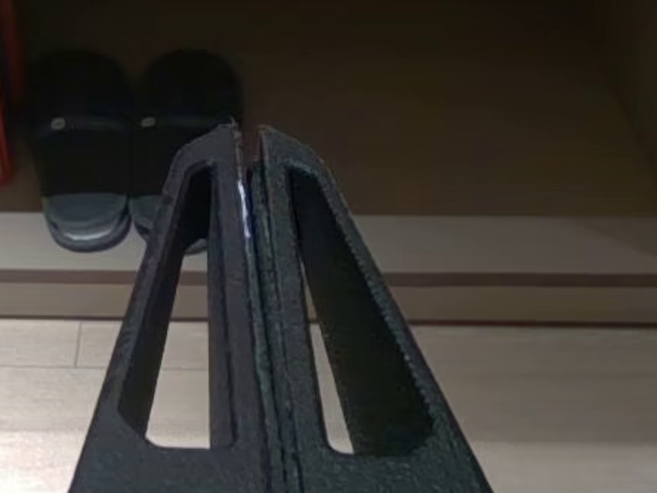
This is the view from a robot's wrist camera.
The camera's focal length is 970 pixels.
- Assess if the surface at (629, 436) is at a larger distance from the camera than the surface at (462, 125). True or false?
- false
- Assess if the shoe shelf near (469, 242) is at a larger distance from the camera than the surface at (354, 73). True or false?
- false
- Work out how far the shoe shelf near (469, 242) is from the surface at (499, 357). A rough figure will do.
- approx. 11 cm
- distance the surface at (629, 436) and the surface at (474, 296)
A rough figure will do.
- approx. 18 cm
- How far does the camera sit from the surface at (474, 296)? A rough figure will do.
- approx. 93 cm
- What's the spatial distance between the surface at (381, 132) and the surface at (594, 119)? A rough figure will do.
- approx. 23 cm
